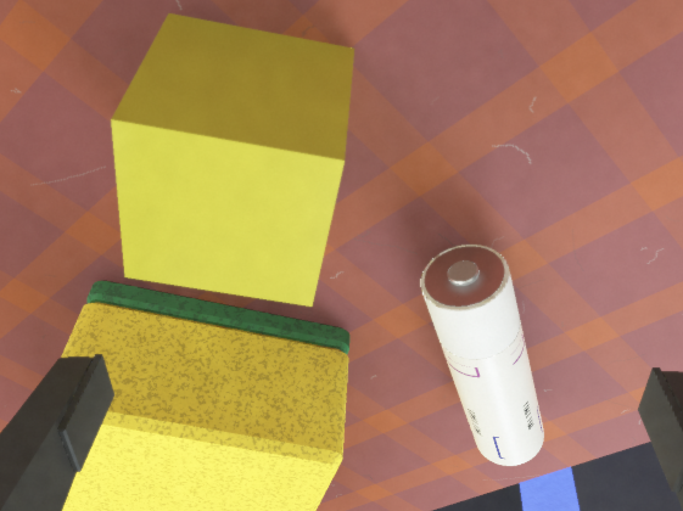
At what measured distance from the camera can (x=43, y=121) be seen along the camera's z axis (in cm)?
12.5

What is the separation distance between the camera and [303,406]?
0.145 metres

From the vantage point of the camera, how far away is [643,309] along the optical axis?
15.3 cm

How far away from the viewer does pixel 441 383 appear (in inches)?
7.06

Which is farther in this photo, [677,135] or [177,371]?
[177,371]

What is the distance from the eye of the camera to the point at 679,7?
0.103 meters

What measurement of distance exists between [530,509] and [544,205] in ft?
5.812

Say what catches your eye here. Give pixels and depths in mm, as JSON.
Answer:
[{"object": "cube", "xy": [231, 158], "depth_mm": 90}, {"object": "battery", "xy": [485, 349], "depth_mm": 138}, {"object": "sponge", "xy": [206, 421], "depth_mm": 138}]

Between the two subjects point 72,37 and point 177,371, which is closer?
point 72,37

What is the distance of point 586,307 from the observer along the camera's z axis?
15.4 centimetres

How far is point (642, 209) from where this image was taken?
0.434 ft

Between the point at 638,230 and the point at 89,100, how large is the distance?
0.111m

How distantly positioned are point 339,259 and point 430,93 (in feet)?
0.151

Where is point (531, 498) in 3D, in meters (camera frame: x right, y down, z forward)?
(0.479, 0.612, 1.668)

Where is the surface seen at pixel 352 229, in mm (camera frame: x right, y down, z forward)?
(2, -6, 141)

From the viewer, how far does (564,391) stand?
0.586ft

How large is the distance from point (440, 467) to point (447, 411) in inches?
1.32

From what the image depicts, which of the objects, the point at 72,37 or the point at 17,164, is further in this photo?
the point at 17,164
